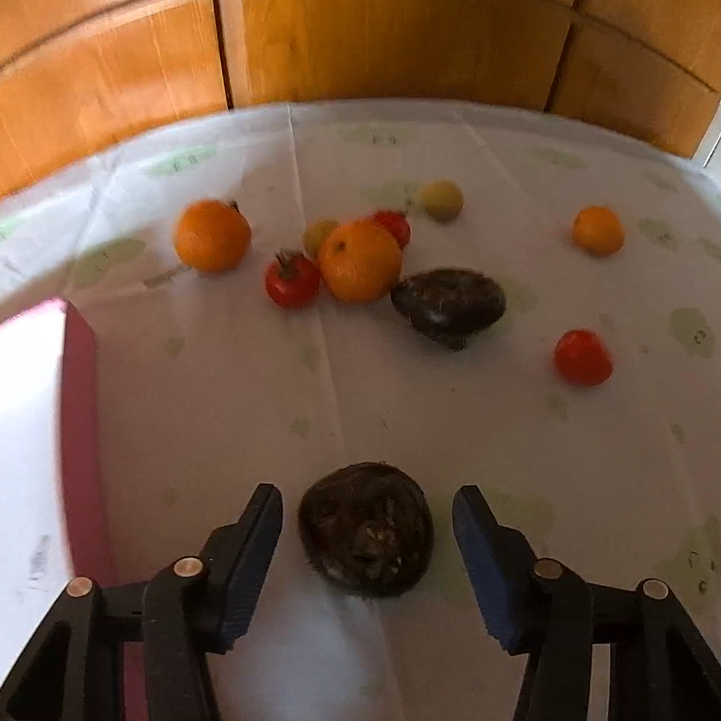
Can I get the width of the dark brown wrinkled fruit at pixel 363,517? Reply in plain English.
About 4.2 centimetres across.

Say the depth of the dark brown wrinkled fruit at pixel 363,517. Reply in plain English.
It's about 11.3 centimetres away.

Kindly provide the distance between the dark brown wrinkled fruit at pixel 363,517 and the round red tomato at pixel 583,362. Reply in plain English.
I'd say 12.4 centimetres.

